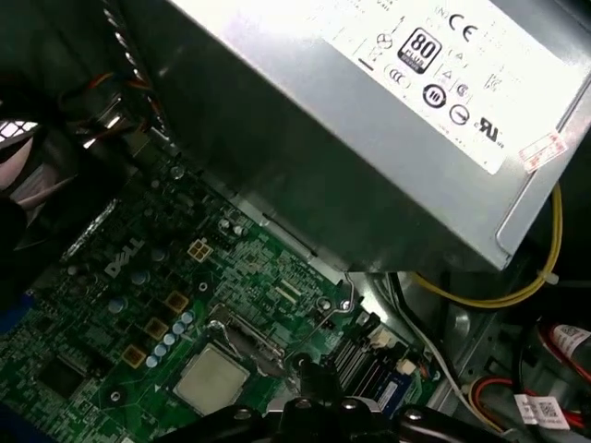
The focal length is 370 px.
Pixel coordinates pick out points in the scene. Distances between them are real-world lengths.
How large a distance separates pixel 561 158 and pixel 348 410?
0.09 metres

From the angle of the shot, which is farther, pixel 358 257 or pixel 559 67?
pixel 358 257

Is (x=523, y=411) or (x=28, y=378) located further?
(x=28, y=378)

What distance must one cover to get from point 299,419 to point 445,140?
0.08 metres

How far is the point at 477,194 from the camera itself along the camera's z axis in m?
0.09

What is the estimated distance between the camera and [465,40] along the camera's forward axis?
0.10 meters

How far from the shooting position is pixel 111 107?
0.19 m

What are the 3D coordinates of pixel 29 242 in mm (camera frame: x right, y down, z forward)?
(-111, 7, 150)

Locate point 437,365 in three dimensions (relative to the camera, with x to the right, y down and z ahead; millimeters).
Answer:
(89, 88, 229)

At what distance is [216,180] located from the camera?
0.758ft

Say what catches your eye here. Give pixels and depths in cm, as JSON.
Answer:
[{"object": "cpu", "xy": [212, 378], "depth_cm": 20.6}]

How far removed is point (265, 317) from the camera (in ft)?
0.72

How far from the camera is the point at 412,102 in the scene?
0.10 m

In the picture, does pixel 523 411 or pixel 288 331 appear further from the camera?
pixel 288 331

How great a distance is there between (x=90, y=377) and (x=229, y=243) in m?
0.11

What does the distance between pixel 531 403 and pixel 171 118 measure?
220mm

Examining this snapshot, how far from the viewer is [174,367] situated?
206 mm

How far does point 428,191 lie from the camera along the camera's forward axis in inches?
3.63
